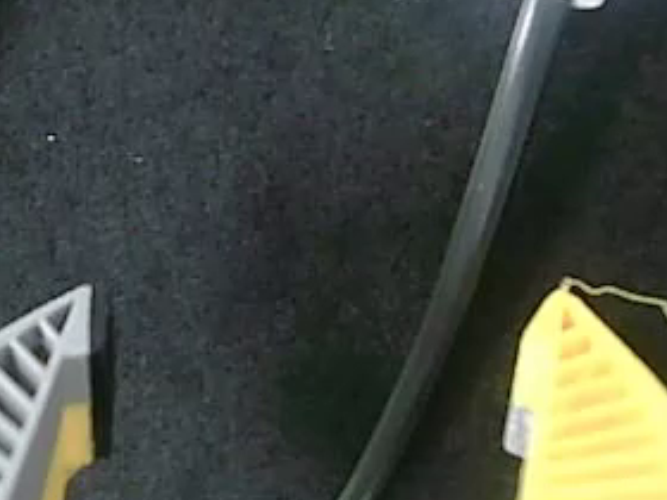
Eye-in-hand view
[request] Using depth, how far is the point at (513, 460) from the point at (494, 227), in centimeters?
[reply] Around 2.8 cm
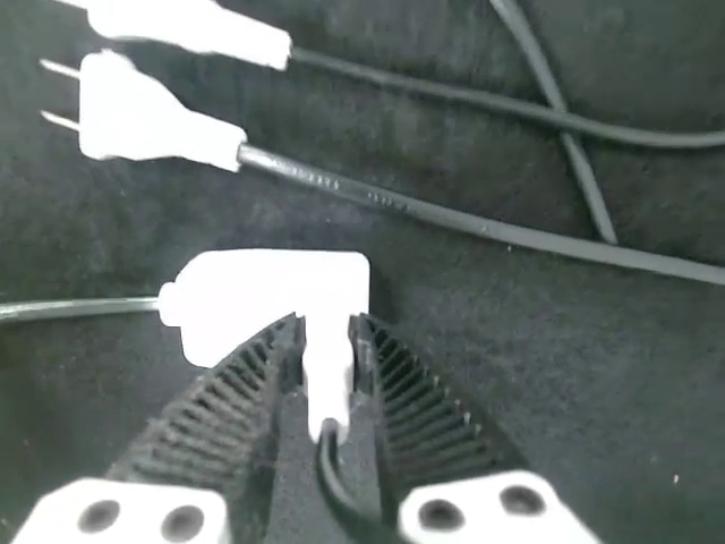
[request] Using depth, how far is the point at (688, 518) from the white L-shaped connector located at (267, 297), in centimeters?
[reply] Around 15.2 cm
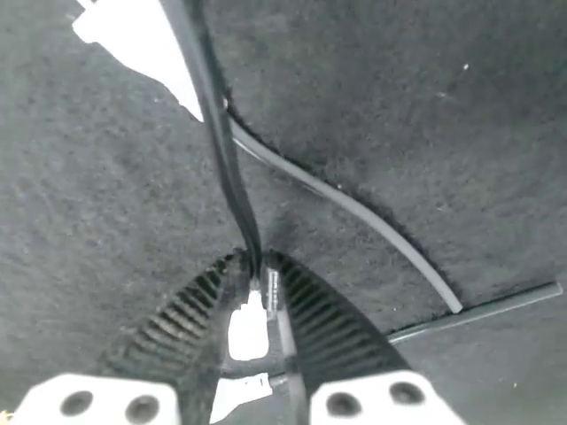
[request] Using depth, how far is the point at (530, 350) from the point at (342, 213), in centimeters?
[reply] Around 12.6 cm
